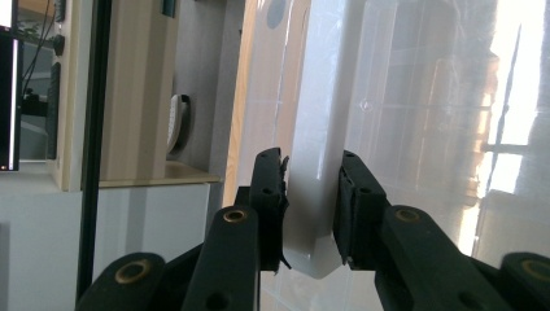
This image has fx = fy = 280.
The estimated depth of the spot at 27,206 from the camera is 1.019m.
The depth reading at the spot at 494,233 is 0.213m.
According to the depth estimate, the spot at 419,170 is 0.254m from the camera.
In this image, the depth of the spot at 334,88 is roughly 0.092m.
